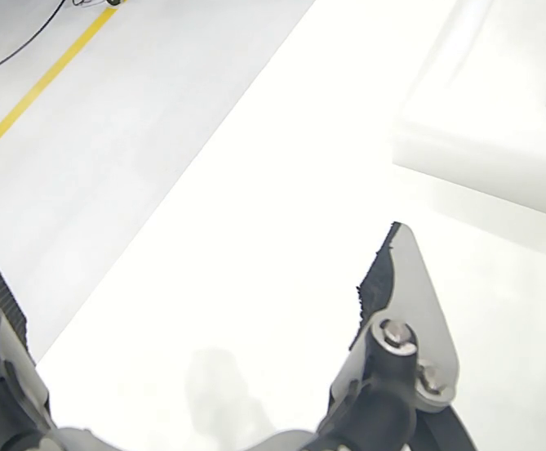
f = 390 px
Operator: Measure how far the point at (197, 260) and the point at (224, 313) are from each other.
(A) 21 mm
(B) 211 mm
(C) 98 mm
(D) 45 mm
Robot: D
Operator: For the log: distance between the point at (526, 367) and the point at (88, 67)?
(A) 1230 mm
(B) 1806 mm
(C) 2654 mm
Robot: B
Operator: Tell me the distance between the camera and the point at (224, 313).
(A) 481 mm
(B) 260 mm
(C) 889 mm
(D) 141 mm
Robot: B
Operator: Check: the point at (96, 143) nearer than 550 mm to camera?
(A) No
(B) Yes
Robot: A
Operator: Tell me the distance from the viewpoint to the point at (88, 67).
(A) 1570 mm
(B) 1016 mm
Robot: A
